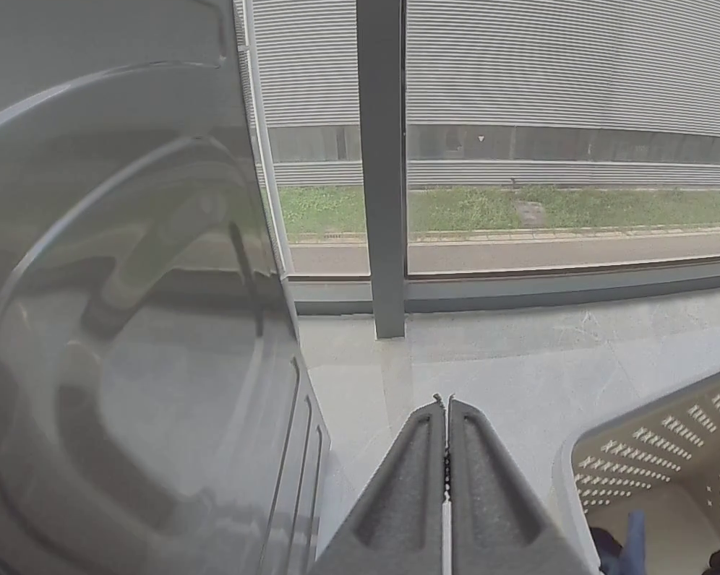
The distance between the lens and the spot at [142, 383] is 203 millimeters.
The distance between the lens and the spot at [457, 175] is 762 millimeters.
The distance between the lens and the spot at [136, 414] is 197 millimeters.
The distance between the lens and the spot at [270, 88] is 663 millimeters.
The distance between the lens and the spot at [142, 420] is 201 millimeters.
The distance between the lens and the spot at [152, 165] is 201 millimeters.
